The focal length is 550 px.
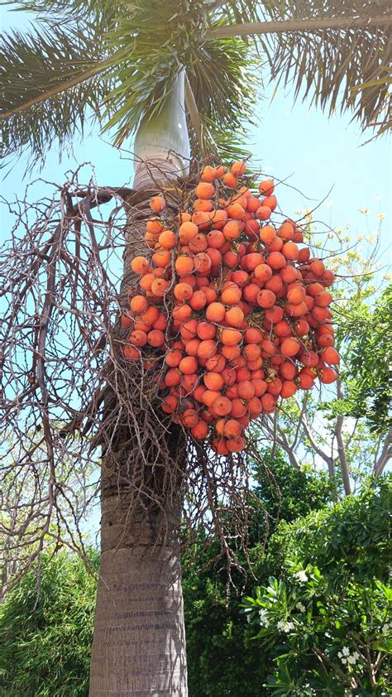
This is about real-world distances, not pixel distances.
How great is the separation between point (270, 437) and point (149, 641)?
2.59 feet

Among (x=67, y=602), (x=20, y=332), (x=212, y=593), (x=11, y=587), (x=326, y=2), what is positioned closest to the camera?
(x=11, y=587)

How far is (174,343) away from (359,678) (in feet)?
11.8

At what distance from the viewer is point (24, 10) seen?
13.6 ft

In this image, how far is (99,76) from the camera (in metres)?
4.15

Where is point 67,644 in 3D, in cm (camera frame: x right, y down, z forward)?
(-143, 328, 611)

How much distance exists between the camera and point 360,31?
3.11 meters

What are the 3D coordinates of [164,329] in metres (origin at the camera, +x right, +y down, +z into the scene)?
(-0.10, -0.06, 1.70)

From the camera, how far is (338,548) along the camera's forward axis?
3.64 meters

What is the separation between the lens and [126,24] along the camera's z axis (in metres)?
2.81

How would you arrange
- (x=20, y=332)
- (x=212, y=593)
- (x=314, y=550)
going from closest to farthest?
1. (x=20, y=332)
2. (x=314, y=550)
3. (x=212, y=593)

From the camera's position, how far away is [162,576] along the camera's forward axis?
5.90 feet

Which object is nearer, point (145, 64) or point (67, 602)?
point (145, 64)

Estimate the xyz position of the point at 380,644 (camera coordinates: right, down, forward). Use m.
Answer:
(1.28, 2.05, 3.82)

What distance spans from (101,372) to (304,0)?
8.89ft

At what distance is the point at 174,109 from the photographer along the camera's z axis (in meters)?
2.77

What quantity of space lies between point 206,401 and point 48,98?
3454 mm

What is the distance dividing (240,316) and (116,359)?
424mm

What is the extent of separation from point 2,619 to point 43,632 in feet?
1.77

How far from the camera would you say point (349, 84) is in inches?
131

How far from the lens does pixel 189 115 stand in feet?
11.7

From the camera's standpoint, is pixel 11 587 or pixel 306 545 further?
pixel 306 545
